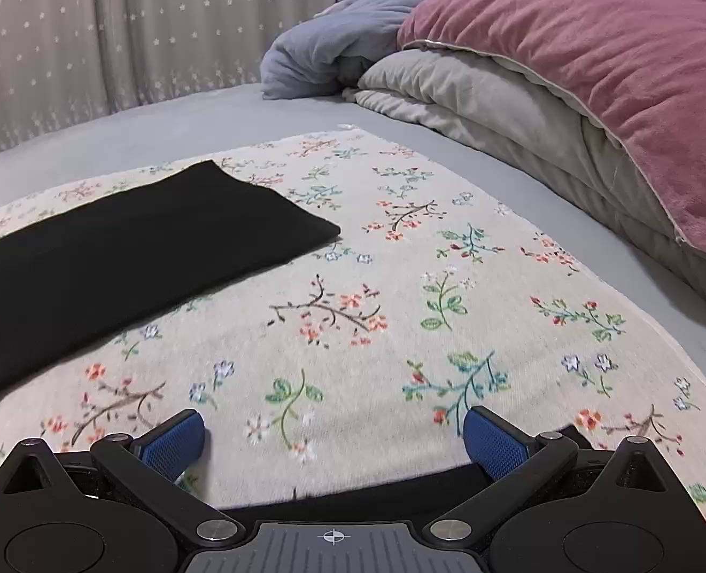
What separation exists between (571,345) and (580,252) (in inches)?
3.90

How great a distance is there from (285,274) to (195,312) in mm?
51

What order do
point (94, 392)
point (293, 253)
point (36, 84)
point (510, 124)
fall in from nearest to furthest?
point (94, 392) → point (293, 253) → point (510, 124) → point (36, 84)

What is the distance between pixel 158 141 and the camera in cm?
50.6

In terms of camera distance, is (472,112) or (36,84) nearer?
(472,112)

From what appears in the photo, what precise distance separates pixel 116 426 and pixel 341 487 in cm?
8.5

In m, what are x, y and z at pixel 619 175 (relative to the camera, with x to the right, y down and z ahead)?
(0.193, -0.085, 0.235)

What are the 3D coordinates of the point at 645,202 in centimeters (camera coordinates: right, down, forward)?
(20.0, -6.2, 21.5)

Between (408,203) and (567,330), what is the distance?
14.8cm

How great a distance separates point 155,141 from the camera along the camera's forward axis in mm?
514

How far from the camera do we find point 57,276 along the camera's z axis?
0.664 feet

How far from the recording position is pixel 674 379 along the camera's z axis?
0.138 m

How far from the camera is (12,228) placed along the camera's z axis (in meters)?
0.282

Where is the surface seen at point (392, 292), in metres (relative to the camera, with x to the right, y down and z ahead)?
(0.019, 0.003, 0.192)

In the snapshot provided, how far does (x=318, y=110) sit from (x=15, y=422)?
1.989ft

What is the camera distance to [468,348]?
0.159 metres

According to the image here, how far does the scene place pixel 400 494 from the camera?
0.347 feet

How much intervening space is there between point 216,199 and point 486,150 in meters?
0.281

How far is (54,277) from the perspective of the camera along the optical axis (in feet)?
0.664

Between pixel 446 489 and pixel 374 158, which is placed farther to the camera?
pixel 374 158

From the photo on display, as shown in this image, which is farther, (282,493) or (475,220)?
(475,220)

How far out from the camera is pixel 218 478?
10.9cm

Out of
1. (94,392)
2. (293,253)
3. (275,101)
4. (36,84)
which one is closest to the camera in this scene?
(94,392)
